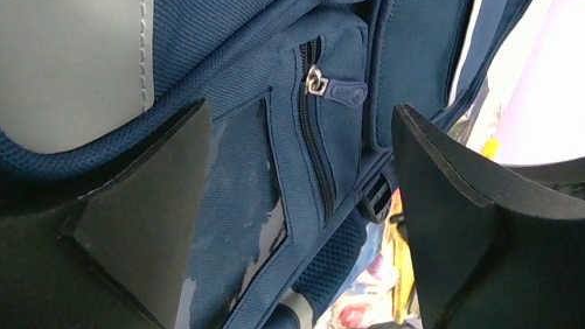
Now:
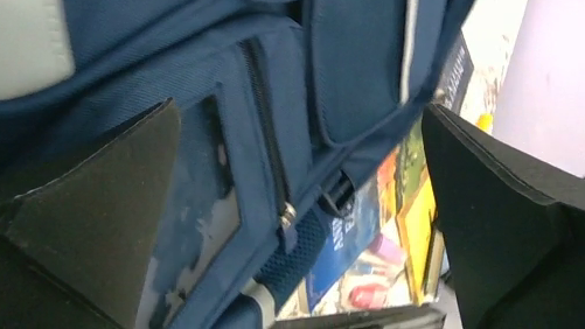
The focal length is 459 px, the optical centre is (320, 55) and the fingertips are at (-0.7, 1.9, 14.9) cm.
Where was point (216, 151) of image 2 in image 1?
[269, 160]
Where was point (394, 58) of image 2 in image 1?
[448, 60]
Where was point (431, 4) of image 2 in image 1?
[493, 3]
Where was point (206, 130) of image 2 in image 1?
[263, 138]
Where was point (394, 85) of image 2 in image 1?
[444, 88]
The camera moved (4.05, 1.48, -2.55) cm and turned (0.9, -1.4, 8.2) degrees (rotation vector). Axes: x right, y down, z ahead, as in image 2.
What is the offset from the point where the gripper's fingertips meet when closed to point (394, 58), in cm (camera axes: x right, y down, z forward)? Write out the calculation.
In image 1: (448, 60)
Lens distortion: small
Without the rotation = (448, 60) rotated by (-0.9, 1.4, -8.2) degrees = (460, 48)
Shift in x = 460 - 394 = 66 px
Pixels from centre = 460 - 320 = 140 px
Depth = (focal length * move right - pixels from centre * move ahead) / shift = (459 * 4.05 - 140 * (-2.55)) / 66 = (1858.95 - (-357)) / 66 = 2215.95 / 66 = 33.6 cm
Right of the camera = (x - centre x) * depth / focal length = (394 - 320) * 33.6 / 459 = 5.4 cm
Down from the camera = (y - centre y) * depth / focal length = (58 - 55) * 33.6 / 459 = 0.2 cm
Offset = (right, down, depth) - fingertips = (5.4, 0.2, 33.6) - (-0.7, 1.9, 14.9) = (6.1, -1.7, 18.7) cm
Between the fingers? no
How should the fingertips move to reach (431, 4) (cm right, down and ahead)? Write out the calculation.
In image 1: (493, 3)
Lens distortion: small
Without the rotation = (493, 3) rotated by (-0.9, 1.4, -8.2) degrees = (497, -15)
Shift in x = 497 - 431 = 66 px
Pixels from centre = 497 - 320 = 177 px
Depth = (focal length * move right - pixels from centre * move ahead) / shift = (459 * 4.05 - 177 * (-2.55)) / 66 = (1858.95 - (-451.35)) / 66 = 2310.3 / 66 = 35.0 cm
Right of the camera = (x - centre x) * depth / focal length = (431 - 320) * 35.0 / 459 = 8.5 cm
Down from the camera = (y - centre y) * depth / focal length = (4 - 55) * 35.0 / 459 = -3.9 cm
Offset = (right, down, depth) - fingertips = (8.5, -3.9, 35.0) - (-0.7, 1.9, 14.9) = (9.2, -5.8, 20.1) cm
Between the fingers? no
